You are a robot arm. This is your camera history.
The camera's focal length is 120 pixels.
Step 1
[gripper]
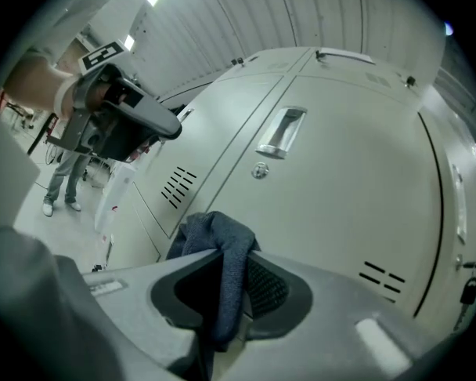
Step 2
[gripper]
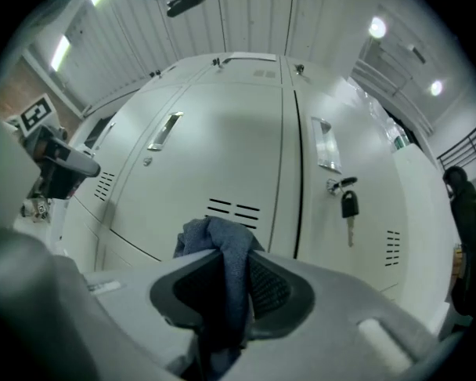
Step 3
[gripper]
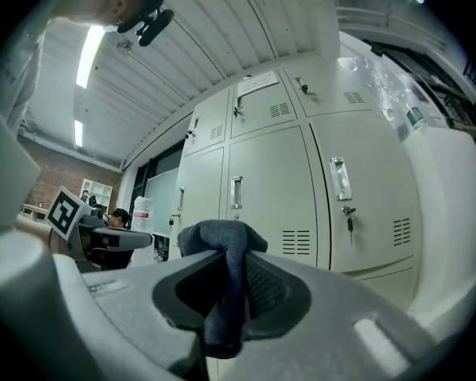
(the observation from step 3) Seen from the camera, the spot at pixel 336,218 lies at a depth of 226 mm.
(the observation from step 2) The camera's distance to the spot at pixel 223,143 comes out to 182 mm.
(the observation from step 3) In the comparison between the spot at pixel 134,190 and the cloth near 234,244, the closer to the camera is the cloth near 234,244.
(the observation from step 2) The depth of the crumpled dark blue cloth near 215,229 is 113 mm.
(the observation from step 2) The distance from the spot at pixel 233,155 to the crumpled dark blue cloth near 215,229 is 111 mm.
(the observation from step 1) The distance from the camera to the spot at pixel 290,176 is 125 mm.
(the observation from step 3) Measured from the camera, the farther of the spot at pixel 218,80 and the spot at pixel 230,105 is the spot at pixel 218,80.
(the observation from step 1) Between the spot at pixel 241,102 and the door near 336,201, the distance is 251 mm.
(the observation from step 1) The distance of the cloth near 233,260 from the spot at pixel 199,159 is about 163 mm.
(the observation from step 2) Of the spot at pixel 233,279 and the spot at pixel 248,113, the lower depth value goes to the spot at pixel 233,279.
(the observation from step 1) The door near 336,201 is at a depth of 98 mm.
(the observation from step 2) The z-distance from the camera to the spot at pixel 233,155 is 173 mm.
